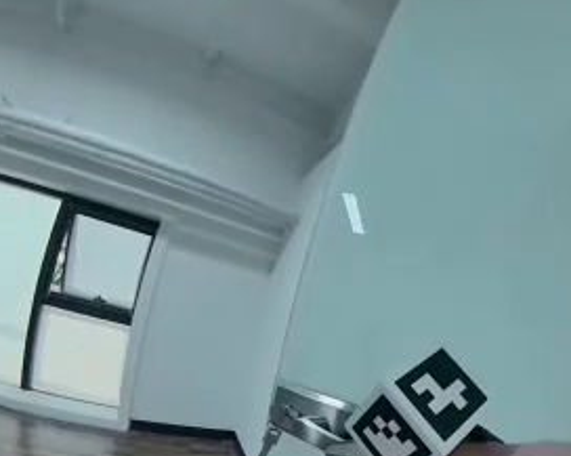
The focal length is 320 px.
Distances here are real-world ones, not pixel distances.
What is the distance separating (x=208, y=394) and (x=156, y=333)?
1.944 ft

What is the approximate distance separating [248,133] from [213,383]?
6.310 feet

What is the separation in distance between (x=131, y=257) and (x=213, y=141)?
103.9 cm

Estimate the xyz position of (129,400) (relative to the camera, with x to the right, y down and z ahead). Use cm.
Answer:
(-120.4, 114.0, 210.5)

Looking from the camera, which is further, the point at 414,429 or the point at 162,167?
the point at 162,167

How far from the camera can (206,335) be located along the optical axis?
2.364 metres

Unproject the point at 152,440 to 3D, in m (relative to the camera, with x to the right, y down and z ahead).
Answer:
(-1.054, 1.409, 1.990)

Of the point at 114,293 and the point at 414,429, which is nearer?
the point at 414,429

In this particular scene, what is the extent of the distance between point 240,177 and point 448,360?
2476mm

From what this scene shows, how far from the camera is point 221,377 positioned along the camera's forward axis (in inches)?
91.09

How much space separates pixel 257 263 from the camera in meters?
2.578

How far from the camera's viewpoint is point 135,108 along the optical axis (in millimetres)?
2425

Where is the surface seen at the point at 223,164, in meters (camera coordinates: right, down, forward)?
(-0.464, -0.472, 2.547)

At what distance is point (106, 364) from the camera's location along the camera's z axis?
2.271 m

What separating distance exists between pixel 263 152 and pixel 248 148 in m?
0.117

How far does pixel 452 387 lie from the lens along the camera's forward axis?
0.159 m

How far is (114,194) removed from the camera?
240.3 cm

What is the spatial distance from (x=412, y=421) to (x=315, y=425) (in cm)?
22.7

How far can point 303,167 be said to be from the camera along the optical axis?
107.30 inches

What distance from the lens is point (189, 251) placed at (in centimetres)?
247.2
